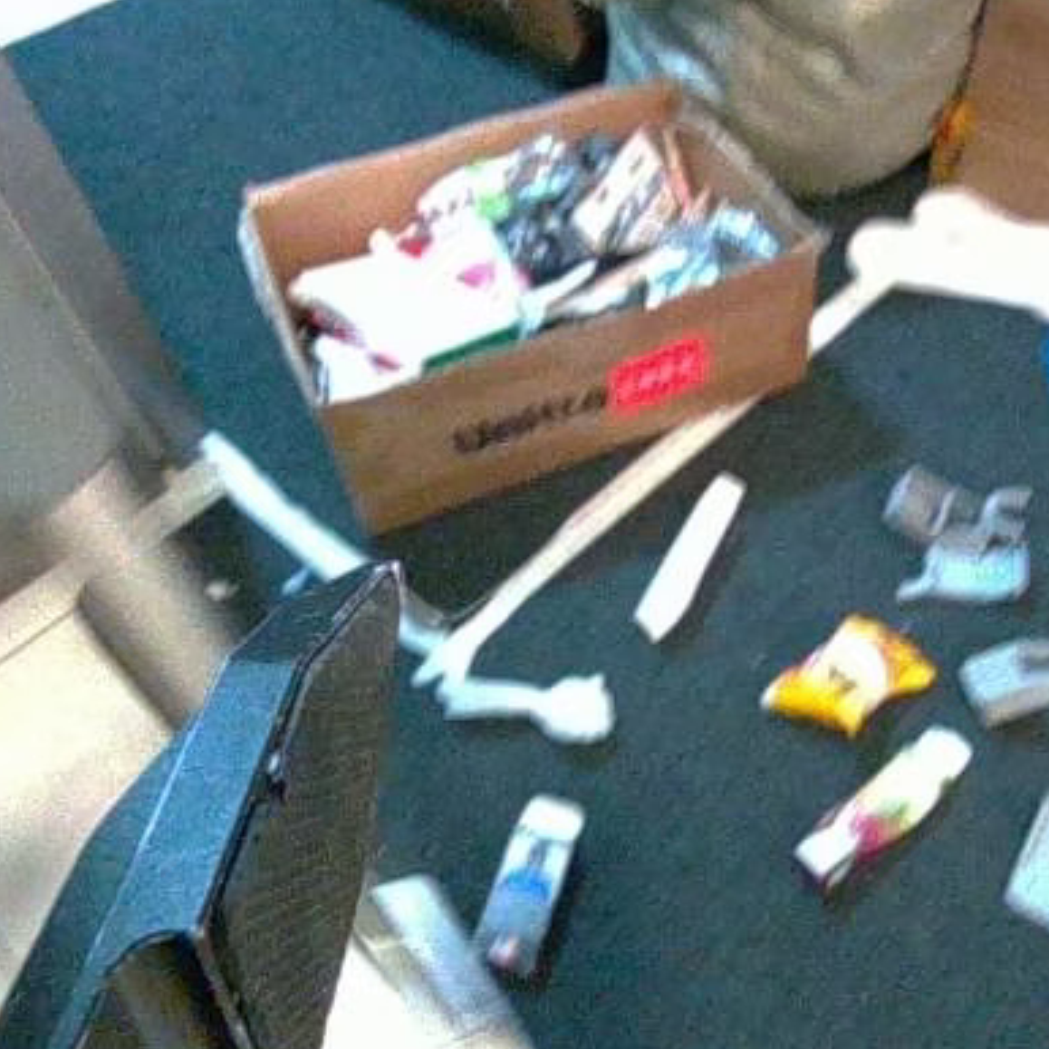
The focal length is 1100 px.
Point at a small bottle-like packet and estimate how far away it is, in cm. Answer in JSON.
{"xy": [881, 805], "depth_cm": 82.5}
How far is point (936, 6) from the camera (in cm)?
112.6
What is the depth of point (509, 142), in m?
1.126
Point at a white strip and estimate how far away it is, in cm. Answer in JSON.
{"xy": [691, 555], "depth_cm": 96.6}
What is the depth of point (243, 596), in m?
1.011
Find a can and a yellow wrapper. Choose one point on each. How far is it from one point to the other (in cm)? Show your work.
Can: at (525, 887), depth ≈ 80.5 cm
Yellow wrapper: at (849, 675), depth ≈ 87.0 cm
Offset in the image plane ≈ 28.8 cm
Depth offset = 87.0 − 80.5 = 6.5 cm
Distance = √(offset in the image plane² + depth offset²) = √(28.8² + 6.5²) = 29.5 cm
